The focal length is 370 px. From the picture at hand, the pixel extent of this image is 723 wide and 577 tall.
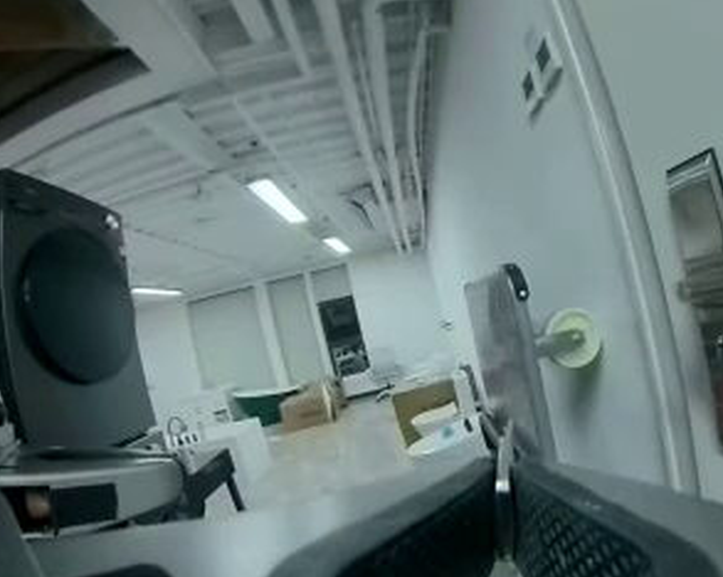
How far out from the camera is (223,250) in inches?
175.38

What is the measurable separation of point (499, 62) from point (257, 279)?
440.5cm

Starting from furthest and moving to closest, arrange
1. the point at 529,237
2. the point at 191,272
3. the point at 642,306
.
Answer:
the point at 191,272 → the point at 529,237 → the point at 642,306

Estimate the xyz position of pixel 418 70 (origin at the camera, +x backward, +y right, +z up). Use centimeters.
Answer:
(-165.1, 20.9, 104.5)

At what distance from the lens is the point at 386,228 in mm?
4303

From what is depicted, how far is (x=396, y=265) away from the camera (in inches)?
181.44

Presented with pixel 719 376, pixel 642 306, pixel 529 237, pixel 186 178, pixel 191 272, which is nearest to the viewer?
pixel 719 376

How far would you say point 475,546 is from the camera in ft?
0.291

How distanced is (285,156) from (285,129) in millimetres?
313

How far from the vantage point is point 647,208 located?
1.125 feet

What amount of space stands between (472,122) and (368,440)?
3.612 metres

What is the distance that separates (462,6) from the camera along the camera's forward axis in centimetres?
110.6

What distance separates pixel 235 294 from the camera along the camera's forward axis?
511.1cm

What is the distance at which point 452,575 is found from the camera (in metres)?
0.081

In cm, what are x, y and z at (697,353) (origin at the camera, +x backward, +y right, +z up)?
(-29.7, 36.1, -8.0)

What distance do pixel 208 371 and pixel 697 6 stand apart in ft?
18.918

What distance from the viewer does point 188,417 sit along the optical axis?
547.3cm

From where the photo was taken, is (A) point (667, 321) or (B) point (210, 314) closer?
(A) point (667, 321)

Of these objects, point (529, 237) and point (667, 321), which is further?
point (529, 237)

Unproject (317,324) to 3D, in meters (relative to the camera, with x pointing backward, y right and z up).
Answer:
(-4.856, -0.553, -0.439)

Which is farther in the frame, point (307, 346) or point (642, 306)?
point (307, 346)

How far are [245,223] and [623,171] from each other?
13.487ft

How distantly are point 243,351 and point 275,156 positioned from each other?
3.017 meters
